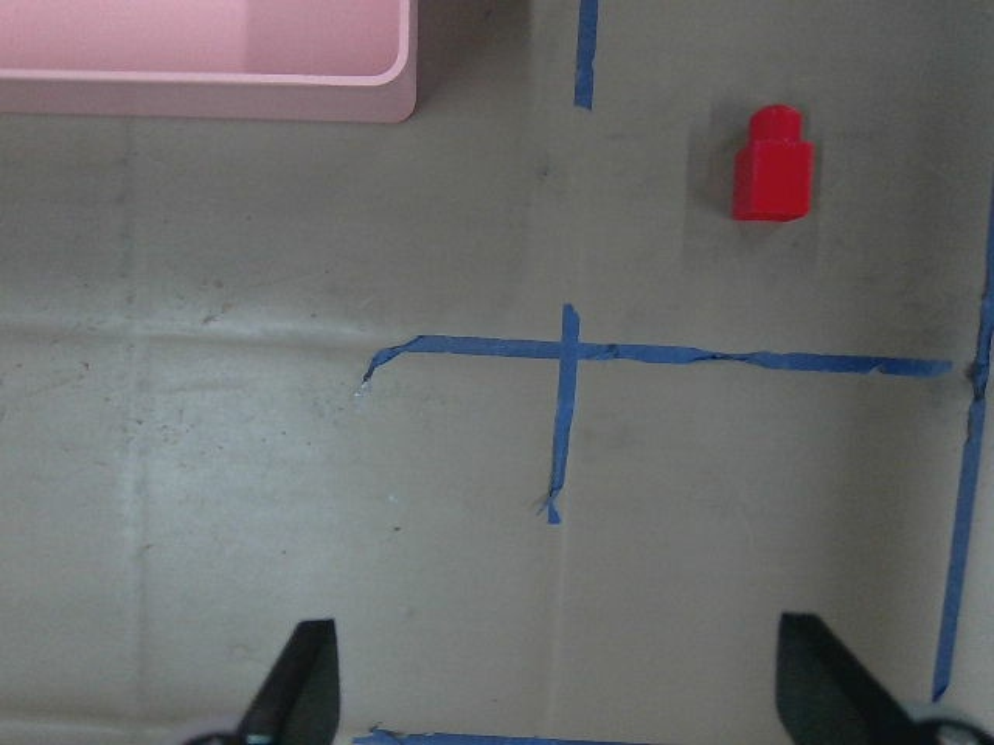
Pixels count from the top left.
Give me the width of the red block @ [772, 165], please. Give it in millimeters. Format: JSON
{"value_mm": 41}
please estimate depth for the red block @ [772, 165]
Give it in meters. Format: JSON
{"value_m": 0.372}
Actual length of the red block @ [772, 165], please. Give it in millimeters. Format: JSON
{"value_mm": 62}
